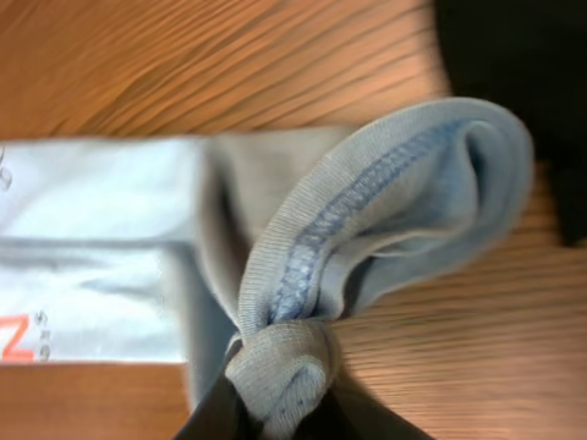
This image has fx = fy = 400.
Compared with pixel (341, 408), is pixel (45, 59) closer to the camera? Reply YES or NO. NO
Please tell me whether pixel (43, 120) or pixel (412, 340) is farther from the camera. That's pixel (43, 120).
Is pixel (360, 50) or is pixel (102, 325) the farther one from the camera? Pixel (102, 325) is further.
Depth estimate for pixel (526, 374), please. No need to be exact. I'd estimate 8 inches.
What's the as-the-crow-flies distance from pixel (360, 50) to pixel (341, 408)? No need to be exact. Around 8 inches.
